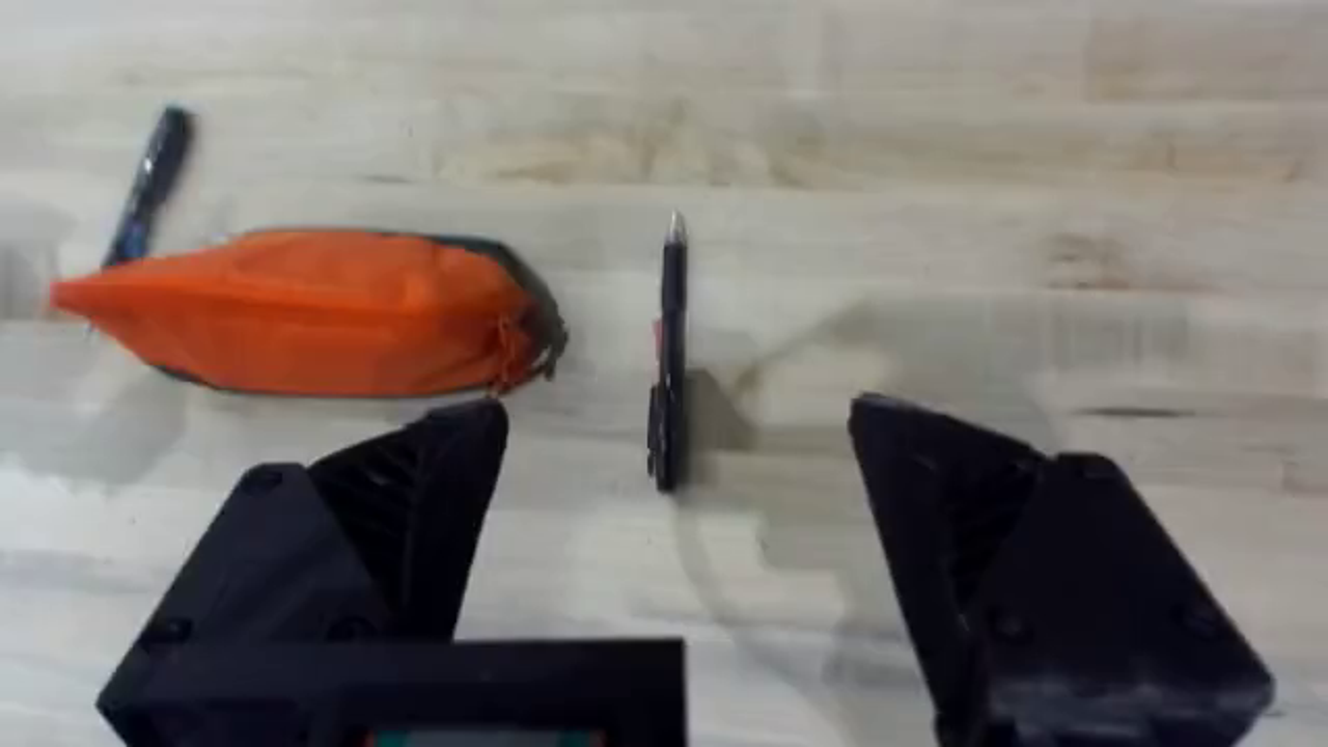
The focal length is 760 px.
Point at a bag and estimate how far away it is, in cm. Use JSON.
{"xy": [312, 312], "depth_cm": 32.9}
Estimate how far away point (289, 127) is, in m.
0.434
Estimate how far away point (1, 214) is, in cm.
46.2
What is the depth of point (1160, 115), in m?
0.365
